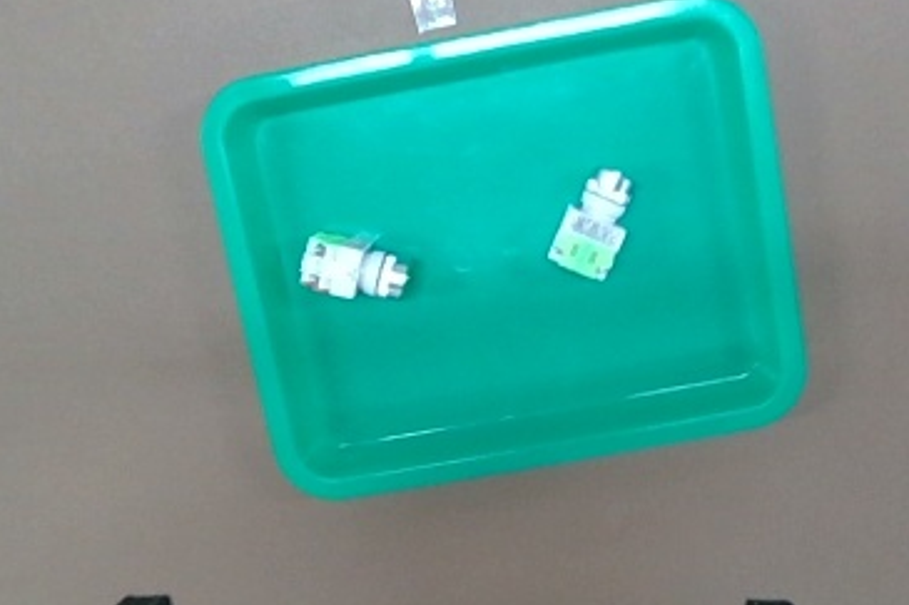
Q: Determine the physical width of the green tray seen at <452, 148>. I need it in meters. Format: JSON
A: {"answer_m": 0.329}
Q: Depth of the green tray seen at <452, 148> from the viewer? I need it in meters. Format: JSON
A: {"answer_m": 0.597}
